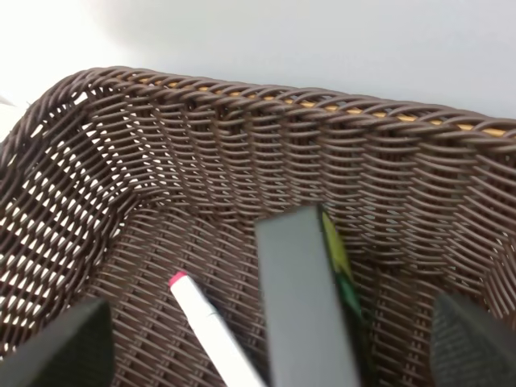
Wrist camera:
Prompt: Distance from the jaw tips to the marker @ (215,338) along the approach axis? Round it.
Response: roughly 11 centimeters

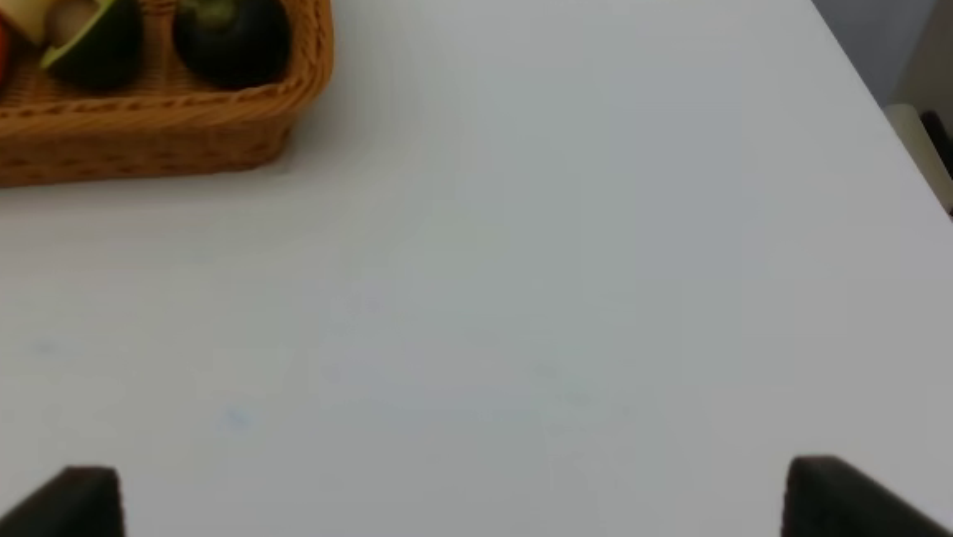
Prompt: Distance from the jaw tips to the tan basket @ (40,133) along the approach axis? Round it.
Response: roughly 36 centimeters

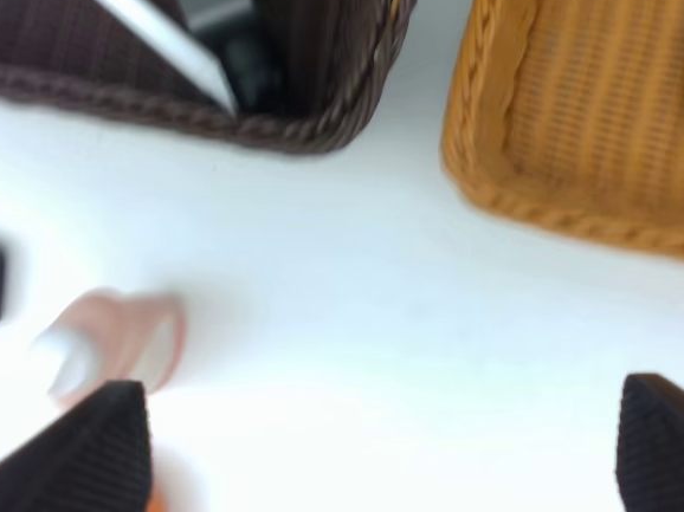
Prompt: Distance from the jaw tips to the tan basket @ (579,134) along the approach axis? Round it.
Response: roughly 27 centimeters

